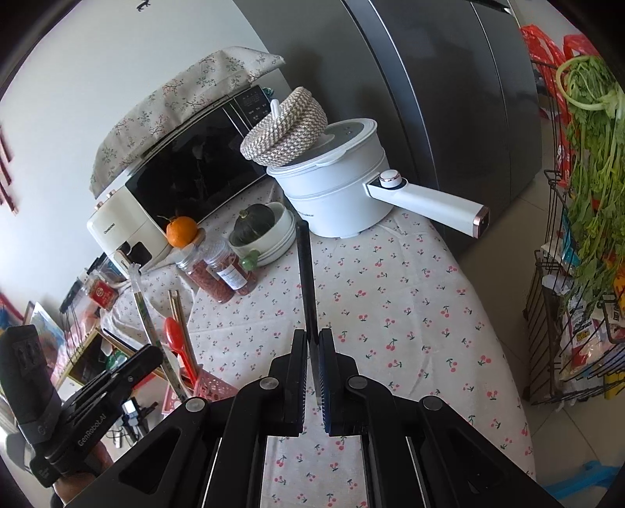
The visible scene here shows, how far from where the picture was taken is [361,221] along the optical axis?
44.1 centimetres

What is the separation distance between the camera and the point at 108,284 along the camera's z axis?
2.186 feet

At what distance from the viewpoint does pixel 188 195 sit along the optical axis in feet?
1.863

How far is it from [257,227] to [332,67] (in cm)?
46.7

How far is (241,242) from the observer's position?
526 millimetres

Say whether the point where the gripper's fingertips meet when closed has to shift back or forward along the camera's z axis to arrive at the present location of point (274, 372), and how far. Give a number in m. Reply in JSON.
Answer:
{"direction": "back", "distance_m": 0.039}

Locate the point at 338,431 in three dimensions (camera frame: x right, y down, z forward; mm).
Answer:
(8, 51, 67)

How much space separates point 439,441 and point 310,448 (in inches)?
10.28

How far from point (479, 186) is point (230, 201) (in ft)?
2.368

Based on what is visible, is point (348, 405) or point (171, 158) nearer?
point (348, 405)

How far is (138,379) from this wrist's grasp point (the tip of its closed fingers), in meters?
0.150

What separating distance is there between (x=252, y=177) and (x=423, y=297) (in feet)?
1.768

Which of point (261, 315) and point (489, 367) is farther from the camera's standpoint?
point (261, 315)

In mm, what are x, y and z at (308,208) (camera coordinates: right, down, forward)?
(-10, -125, 438)

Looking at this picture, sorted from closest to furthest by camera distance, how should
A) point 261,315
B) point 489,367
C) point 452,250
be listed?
1. point 489,367
2. point 261,315
3. point 452,250

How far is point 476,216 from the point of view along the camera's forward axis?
0.773ft

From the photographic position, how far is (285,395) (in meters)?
0.078

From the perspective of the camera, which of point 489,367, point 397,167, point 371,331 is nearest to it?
point 489,367

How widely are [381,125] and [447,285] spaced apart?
417 millimetres

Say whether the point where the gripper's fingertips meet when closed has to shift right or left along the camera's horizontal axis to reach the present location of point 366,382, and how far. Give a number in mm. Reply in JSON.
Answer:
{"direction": "right", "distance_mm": 18}

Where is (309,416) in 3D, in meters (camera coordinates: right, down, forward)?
(-0.006, 0.185, 0.278)

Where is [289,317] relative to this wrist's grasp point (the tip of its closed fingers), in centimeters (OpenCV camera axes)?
(-4.4, 3.8, 28.5)

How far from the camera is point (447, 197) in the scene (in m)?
0.276

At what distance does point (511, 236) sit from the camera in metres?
0.605

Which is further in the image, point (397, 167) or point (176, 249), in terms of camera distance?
point (176, 249)

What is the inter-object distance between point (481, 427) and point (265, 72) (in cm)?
76.4

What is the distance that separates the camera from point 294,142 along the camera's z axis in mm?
351
